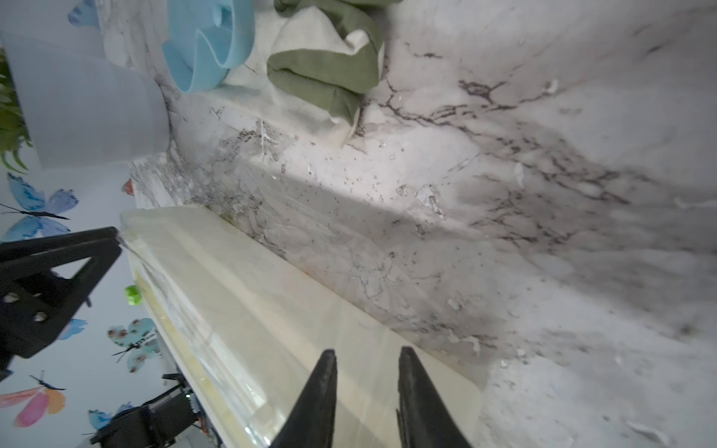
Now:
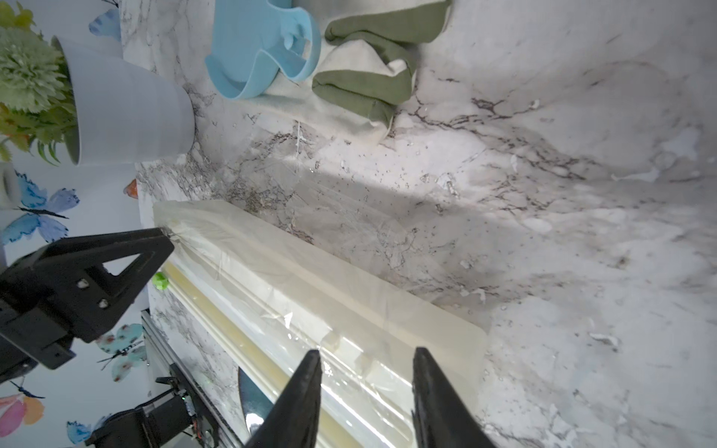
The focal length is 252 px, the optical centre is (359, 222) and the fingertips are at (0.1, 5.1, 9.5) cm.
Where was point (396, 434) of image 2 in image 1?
out of view
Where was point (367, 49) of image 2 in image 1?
[321, 19]
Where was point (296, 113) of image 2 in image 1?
[252, 107]
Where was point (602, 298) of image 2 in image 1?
[649, 377]
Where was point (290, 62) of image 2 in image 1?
[224, 43]
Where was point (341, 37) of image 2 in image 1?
[292, 5]
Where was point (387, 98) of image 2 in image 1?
[349, 84]
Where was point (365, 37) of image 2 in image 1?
[318, 2]
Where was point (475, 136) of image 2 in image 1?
[465, 135]
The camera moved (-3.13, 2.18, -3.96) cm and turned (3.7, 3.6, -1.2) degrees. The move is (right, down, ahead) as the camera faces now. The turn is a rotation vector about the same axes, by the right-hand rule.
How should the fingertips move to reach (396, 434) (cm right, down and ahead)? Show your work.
Same point in image 1: out of view, so can't triangulate
Depth by eye ≈ 12.4 cm
Right of the camera ≈ 1.8 cm
Down from the camera ≈ 9.8 cm
Offset = (right, down, depth) - fingertips = (1.8, 9.8, 12.4) - (0.1, 5.1, 9.5) = (1.7, 4.7, 2.9) cm
Is that point where the fingertips would close? no
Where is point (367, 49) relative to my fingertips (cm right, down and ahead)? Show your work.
Same point in image 1: (321, 19)
Lens distortion: small
With the camera's turn undone = (321, 19) rotated by (-3.7, -3.6, 1.2) degrees = (311, 42)
Shift in x = 311 - 367 = -56 px
Pixels from centre = 311 - 359 = -48 px
Depth = (focal length * move right - pixels from centre * move ahead) / shift = (252 * (-3.13) - (-48) * (-3.96)) / (-56) = (-788.76 - 190.08) / (-56) = -978.84 / (-56) = 17.5 cm
Right of the camera ≈ 0.6 cm
Down from the camera ≈ -11.2 cm
Offset = (right, down, depth) - fingertips = (0.6, -11.2, 17.5) - (0.1, 5.1, 9.5) = (0.5, -16.3, 8.0) cm
Is that point where the fingertips would close? no
